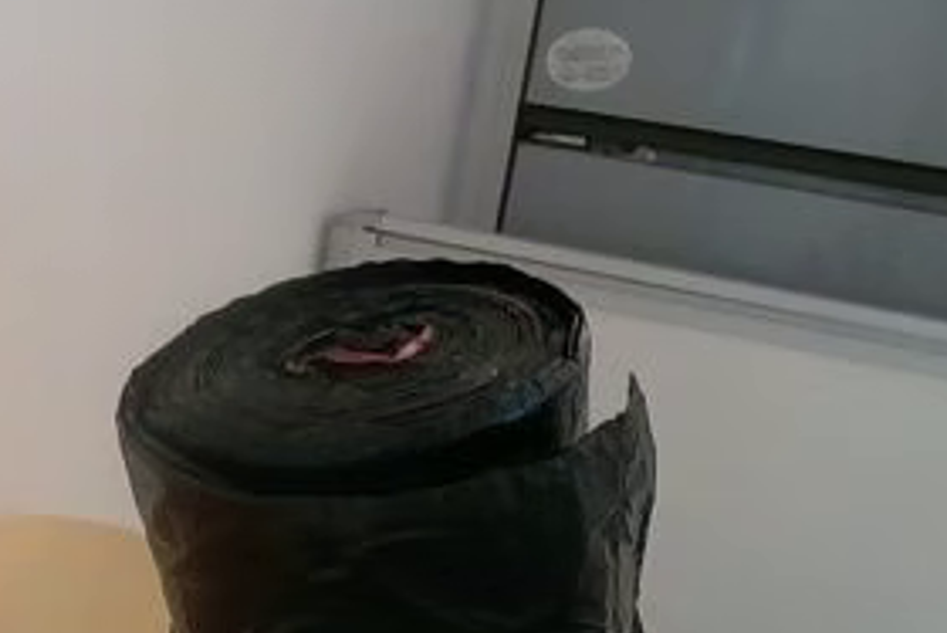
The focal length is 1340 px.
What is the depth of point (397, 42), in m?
0.890
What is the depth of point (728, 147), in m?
1.044
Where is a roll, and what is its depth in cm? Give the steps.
Pixel: (397, 529)
Opposite edges: (165, 594), (639, 579)
Apparent size = √((639 - 165)² + (594 - 579)²) = 474 px
Real size ≈ 5.4 cm
Distance = focal length · real size / apparent size = 1340 · 5.4 / 474 = 15.3 cm
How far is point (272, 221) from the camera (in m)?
0.792
